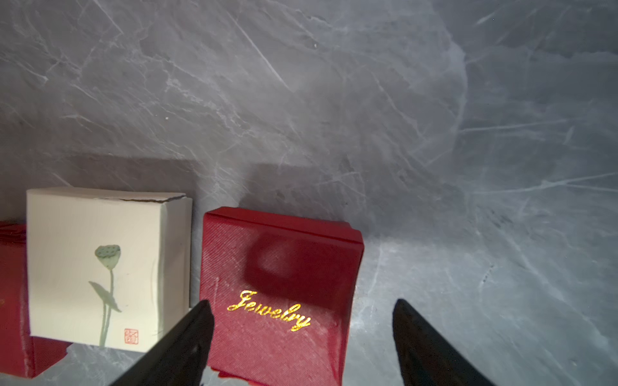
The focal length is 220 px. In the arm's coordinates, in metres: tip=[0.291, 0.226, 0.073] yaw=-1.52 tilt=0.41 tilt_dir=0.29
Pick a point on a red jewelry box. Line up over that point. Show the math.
Red jewelry box: pixel (281, 294)
Spot straight below the gripper: (307, 291)
Error right in the picture ≈ -0.014 m
Error up in the picture ≈ -0.002 m
Picture right, in the arm's axes = (cos(yaw), sin(yaw)) = (cos(-1.52), sin(-1.52)) = (0.051, -0.999)
Picture up, in the arm's axes = (-sin(yaw), cos(yaw)) = (0.999, 0.051)
Move = error right × picture right + error up × picture up = -0.014 × (0.051, -0.999) + (-0.002) × (0.999, 0.051) = (-0.003, 0.014) m
Target = tip + move = (0.291, 0.226) + (-0.003, 0.014) = (0.288, 0.240) m
Length of the move = √((-0.003)² + 0.014²) = 0.014 m
Already lined up (within 0.02 m)? 0.014 < 0.02, so yes
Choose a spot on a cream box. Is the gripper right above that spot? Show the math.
Cream box: pixel (94, 261)
Spot straight below the gripper: (307, 291)
Error right in the picture ≈ -0.128 m
Error up in the picture ≈ 0.006 m
Picture right, in the arm's axes = (cos(yaw), sin(yaw)) = (cos(-1.52), sin(-1.52)) = (0.051, -0.999)
Picture up, in the arm's axes = (-sin(yaw), cos(yaw)) = (0.999, 0.051)
Move = error right × picture right + error up × picture up = -0.128 × (0.051, -0.999) + 0.006 × (0.999, 0.051) = (-0.001, 0.128) m
Target = tip + move = (0.291, 0.226) + (-0.001, 0.128) = (0.290, 0.354) m
Length of the move = √((-0.001)² + 0.128²) = 0.128 m
Lined up (within 0.02 m)? 0.128 ≥ 0.02, so no
